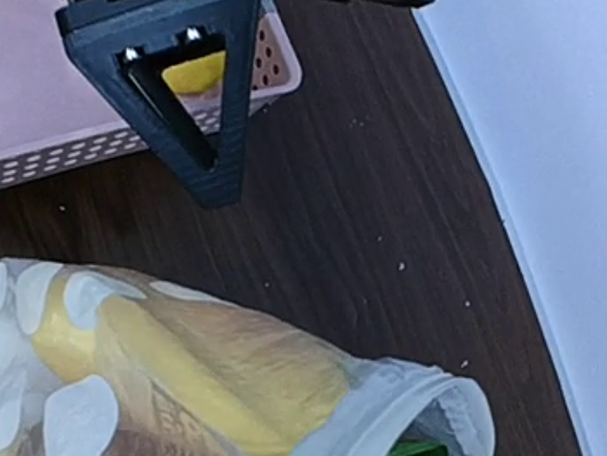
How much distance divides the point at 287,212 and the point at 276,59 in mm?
125

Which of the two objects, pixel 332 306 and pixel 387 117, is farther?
pixel 387 117

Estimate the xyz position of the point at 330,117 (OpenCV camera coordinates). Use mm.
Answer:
(24, -100, 525)

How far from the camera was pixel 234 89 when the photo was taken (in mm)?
193

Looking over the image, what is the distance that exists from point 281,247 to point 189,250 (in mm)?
76

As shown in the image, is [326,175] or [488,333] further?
[488,333]

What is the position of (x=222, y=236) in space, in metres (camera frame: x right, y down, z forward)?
(-0.061, 0.006, 0.441)

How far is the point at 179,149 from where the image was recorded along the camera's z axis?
0.20m

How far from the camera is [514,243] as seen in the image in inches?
24.08

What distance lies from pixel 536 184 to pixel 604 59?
157mm

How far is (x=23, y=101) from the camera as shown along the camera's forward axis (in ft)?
1.26

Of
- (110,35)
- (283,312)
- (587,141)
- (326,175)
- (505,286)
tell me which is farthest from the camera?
(505,286)

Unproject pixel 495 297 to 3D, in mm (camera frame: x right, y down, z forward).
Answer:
(194, 70, 573)

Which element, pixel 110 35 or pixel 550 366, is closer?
pixel 110 35

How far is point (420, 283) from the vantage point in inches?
20.70

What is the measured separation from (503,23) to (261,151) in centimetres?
31.1

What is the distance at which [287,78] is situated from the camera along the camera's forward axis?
40.8 cm

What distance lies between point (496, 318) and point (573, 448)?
0.19 m

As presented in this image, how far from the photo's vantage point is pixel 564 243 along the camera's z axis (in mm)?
590

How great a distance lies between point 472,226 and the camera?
58.3 cm

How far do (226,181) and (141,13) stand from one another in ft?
0.22

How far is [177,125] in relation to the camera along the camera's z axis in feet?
0.67

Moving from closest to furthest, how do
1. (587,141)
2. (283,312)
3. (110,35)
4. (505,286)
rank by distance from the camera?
(110,35), (283,312), (587,141), (505,286)
